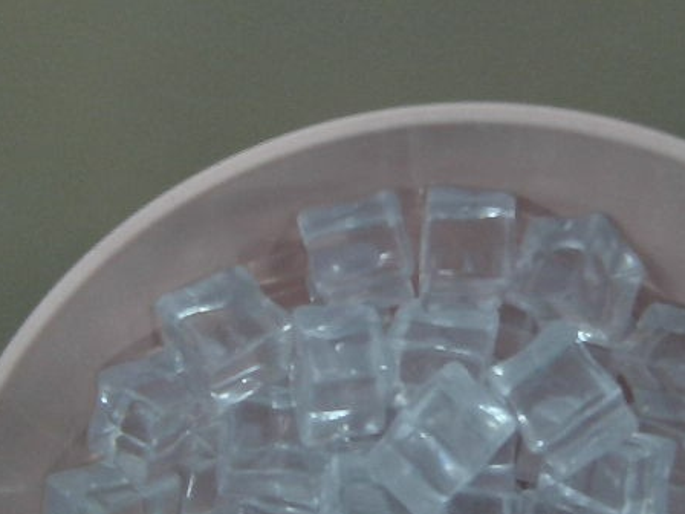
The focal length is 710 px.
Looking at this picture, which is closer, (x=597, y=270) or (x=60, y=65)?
(x=597, y=270)

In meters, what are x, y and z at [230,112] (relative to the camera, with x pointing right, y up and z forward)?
(-0.037, 0.048, 0.240)

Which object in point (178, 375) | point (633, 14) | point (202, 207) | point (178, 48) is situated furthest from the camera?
point (178, 48)

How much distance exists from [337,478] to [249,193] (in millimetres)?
66

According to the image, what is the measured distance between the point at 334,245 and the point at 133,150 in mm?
114

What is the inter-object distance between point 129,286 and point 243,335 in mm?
28

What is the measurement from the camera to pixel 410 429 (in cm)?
15.2

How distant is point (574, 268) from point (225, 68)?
0.141 m

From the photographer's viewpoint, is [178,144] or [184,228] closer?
[184,228]

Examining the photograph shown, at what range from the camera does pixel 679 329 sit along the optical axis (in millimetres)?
155

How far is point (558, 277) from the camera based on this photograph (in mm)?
155

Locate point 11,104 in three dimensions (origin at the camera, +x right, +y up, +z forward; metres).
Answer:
(-0.113, 0.052, 0.251)

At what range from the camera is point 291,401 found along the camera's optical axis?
15.7 cm

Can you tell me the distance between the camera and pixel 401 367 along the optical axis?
15.5 centimetres

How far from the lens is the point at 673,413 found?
156 mm

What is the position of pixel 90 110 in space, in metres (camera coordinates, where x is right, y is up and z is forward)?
(-0.085, 0.049, 0.247)

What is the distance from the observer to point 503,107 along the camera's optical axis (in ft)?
0.397

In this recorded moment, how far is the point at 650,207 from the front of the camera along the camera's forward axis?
0.448ft

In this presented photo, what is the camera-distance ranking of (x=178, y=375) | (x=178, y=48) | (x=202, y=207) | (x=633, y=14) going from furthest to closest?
1. (x=178, y=48)
2. (x=633, y=14)
3. (x=178, y=375)
4. (x=202, y=207)

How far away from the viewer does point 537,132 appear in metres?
0.123

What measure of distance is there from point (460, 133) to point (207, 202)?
0.049 m

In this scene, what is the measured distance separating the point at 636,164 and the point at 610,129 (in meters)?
0.011

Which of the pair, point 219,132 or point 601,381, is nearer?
point 601,381
